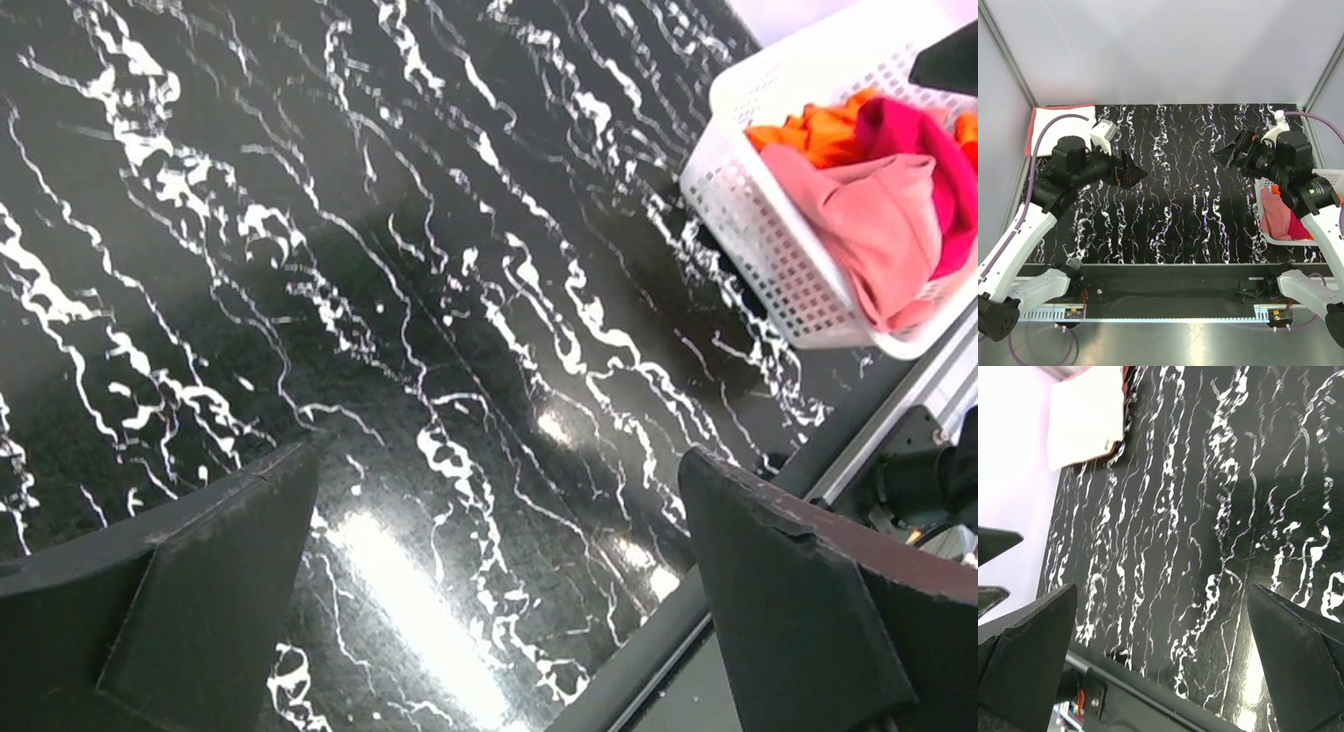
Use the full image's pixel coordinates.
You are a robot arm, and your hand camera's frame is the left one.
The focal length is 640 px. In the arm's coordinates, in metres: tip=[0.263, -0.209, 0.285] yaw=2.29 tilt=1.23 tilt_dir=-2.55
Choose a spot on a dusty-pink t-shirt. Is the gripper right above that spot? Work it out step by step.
Dusty-pink t-shirt: pixel (871, 228)
Spot straight below the gripper: (338, 550)
Gap right in the image ≈ 0.319 m
Gap up in the image ≈ 0.219 m
Image right, in the arm's axes = (cos(yaw), sin(yaw)) = (cos(2.29), sin(2.29)) = (-0.659, 0.752)
Image up, in the arm's axes = (-sin(yaw), cos(yaw)) = (-0.752, -0.659)
Move = gap right · image right + gap up · image up = 0.319 · (-0.659, 0.752) + 0.219 · (-0.752, -0.659) = (-0.375, 0.096) m
New position = tip + move = (0.263, -0.209) + (-0.375, 0.096) = (-0.112, -0.113) m
Distance to move = √((-0.375)² + 0.096²) = 0.387 m
Lined up (within 0.02 m)? 0.387 ≥ 0.02, so no
